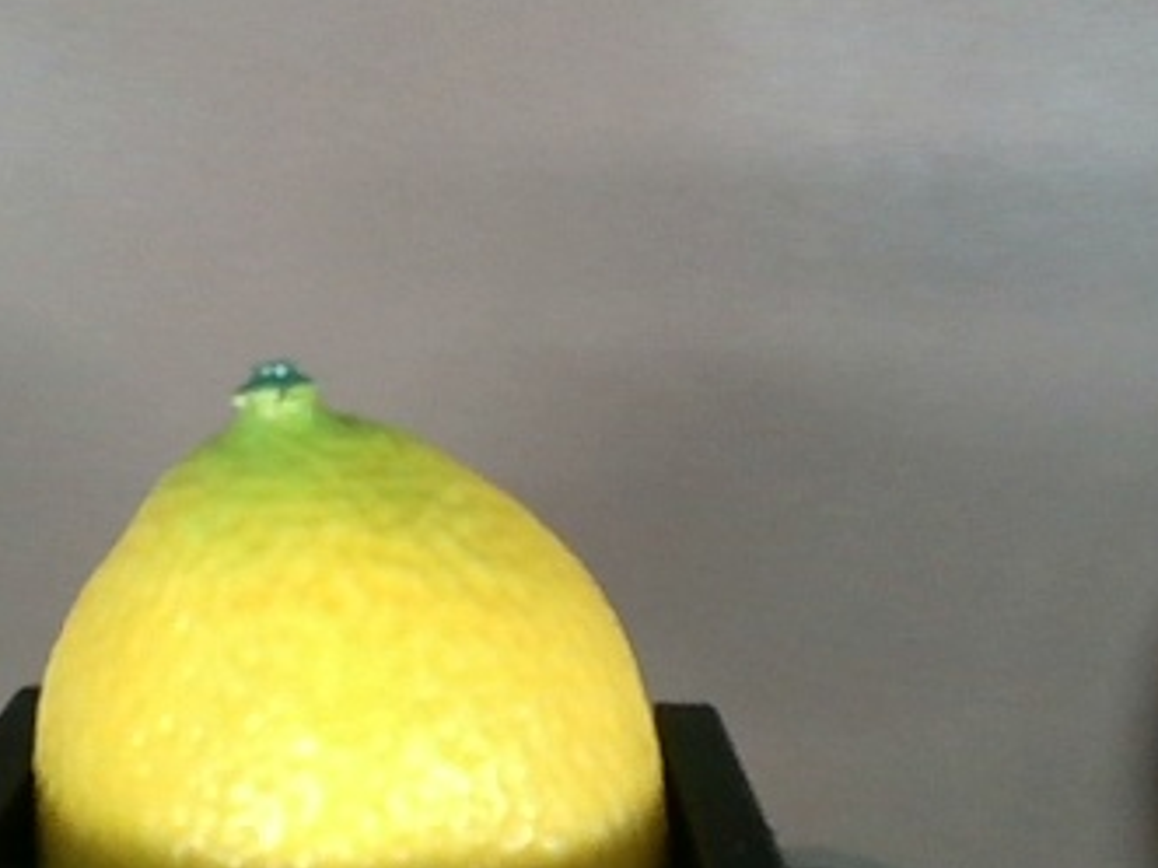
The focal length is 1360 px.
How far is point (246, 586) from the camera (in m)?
0.12
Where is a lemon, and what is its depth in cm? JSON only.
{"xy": [351, 817], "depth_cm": 11.2}
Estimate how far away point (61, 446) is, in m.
0.28
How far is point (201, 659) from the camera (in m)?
0.12
